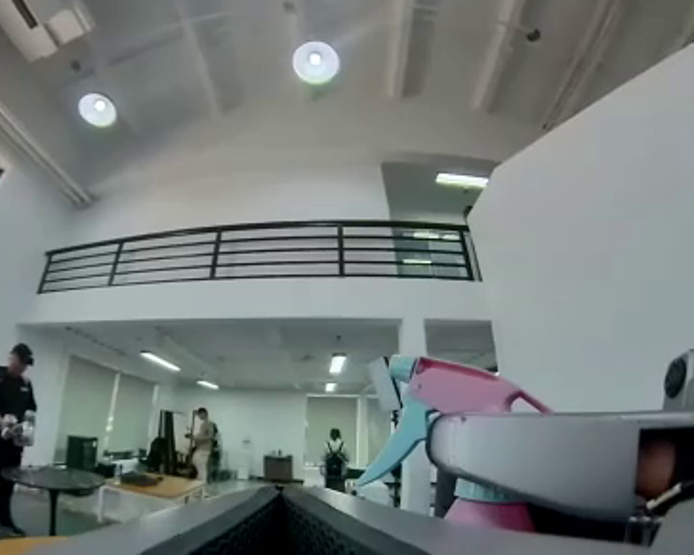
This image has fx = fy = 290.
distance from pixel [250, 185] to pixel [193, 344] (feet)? 8.1 feet
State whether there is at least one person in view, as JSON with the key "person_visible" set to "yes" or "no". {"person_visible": "yes"}
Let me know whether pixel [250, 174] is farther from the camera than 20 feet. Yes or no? no
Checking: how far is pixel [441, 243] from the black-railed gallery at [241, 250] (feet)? 7.7 feet
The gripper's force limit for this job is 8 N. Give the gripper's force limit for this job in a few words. 8 N
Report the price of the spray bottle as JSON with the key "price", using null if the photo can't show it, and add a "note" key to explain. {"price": null, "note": "The photo can't show what the spray bottle cost."}
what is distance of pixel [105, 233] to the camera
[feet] 10.8 feet
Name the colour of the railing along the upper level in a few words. Black
